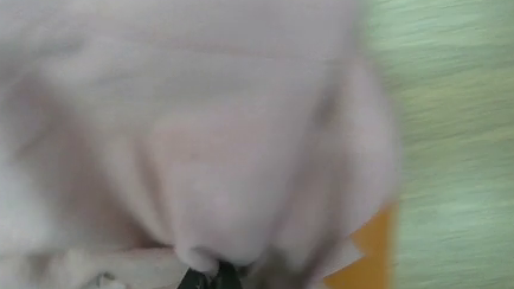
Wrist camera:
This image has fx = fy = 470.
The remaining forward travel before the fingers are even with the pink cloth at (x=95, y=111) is 4 centimetres.
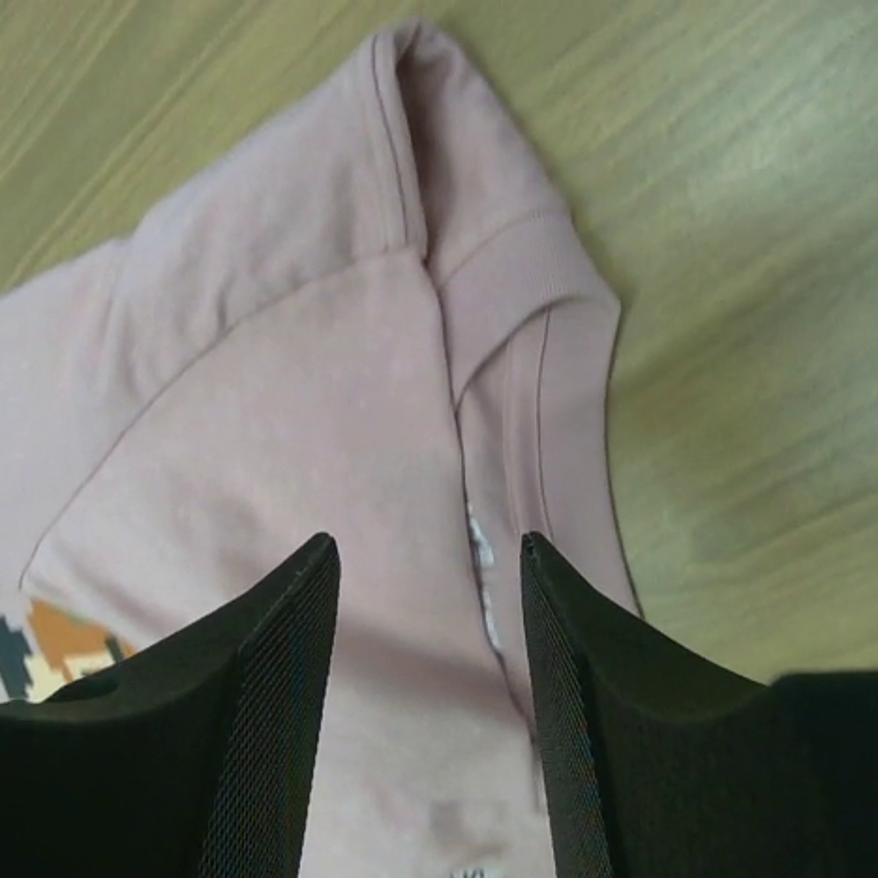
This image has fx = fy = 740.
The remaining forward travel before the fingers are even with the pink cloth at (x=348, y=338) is 9 centimetres.
